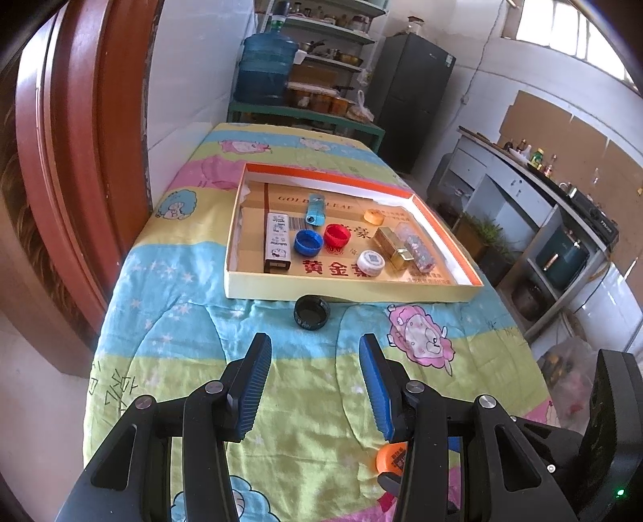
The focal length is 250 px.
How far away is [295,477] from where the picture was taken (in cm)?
11.7

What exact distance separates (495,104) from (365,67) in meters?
1.187

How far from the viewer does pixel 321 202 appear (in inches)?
12.65

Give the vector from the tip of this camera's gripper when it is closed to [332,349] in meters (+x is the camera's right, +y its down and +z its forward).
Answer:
(0.013, 0.025, 0.062)

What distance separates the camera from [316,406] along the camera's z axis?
0.157m

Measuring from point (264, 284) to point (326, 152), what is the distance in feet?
1.590

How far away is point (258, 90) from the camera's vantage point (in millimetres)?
911

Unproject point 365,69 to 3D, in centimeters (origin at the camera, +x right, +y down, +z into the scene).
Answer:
(42.7, -180.5, 159.4)

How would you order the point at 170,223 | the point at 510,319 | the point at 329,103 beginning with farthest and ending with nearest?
1. the point at 329,103
2. the point at 510,319
3. the point at 170,223

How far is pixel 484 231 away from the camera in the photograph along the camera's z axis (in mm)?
1223

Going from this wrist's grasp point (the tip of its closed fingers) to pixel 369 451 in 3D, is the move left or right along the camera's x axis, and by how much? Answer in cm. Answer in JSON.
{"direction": "right", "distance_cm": 3.7}

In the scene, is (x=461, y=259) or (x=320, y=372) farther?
(x=461, y=259)

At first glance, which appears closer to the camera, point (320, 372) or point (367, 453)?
point (367, 453)

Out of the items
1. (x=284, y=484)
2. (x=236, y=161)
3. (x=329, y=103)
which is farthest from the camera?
(x=329, y=103)

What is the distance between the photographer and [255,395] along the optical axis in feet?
0.284

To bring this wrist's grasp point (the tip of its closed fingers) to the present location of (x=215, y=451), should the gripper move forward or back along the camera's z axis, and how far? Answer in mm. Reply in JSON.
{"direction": "back", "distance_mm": 82}

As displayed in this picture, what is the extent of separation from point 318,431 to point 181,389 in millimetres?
97

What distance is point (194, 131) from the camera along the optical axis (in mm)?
404

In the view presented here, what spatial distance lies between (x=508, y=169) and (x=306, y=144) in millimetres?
1143

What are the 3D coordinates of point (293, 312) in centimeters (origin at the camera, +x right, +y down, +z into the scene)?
(-2.0, 3.1, 20.8)

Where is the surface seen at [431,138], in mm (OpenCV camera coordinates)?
(1168, -1400, 2067)

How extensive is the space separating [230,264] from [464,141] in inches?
66.11

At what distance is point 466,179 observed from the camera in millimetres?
1276

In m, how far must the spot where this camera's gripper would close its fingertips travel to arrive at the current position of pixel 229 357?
0.076

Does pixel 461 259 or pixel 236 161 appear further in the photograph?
pixel 236 161

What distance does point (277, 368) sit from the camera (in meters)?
0.170

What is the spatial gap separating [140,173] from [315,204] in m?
0.223
